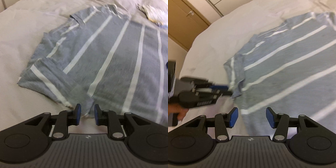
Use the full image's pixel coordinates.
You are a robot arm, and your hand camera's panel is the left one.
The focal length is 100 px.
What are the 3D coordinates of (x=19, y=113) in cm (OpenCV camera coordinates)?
(-13.0, 6.0, 16.9)

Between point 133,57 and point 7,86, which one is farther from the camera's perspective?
point 133,57

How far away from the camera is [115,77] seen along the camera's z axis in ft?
0.682

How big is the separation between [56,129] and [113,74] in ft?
0.574

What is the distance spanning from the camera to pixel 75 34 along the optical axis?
0.280 meters

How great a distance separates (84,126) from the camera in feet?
0.549

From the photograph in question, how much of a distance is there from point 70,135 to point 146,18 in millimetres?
655

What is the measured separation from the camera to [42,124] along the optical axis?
0.232 feet

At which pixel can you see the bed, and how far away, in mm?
(5, 52), 246 mm

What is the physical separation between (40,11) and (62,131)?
21.87 inches

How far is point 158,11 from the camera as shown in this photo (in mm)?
452

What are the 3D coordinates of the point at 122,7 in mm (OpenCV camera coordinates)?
(211, -434, 430)

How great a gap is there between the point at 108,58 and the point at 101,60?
0.066 ft

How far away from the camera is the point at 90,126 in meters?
0.168

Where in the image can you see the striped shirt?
(103, 60)

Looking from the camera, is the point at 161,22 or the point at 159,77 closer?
the point at 159,77

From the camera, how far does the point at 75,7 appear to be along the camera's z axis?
399mm

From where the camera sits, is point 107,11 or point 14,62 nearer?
point 14,62

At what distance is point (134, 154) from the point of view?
4.2cm
